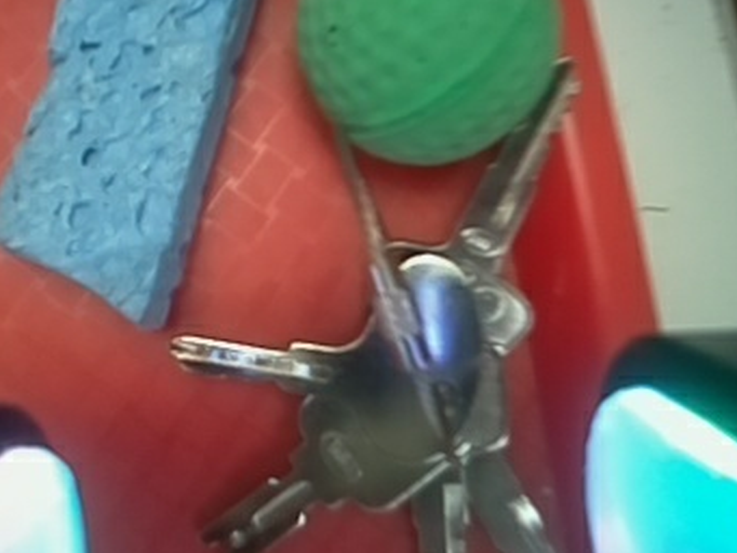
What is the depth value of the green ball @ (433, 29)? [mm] 91 mm
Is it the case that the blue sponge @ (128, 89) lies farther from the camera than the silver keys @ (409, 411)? No
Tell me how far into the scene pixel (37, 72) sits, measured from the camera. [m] 0.118 m
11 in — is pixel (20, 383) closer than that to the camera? Yes
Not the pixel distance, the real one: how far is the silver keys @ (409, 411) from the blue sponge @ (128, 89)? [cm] 6.8 cm
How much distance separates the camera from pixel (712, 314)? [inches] 5.7 in
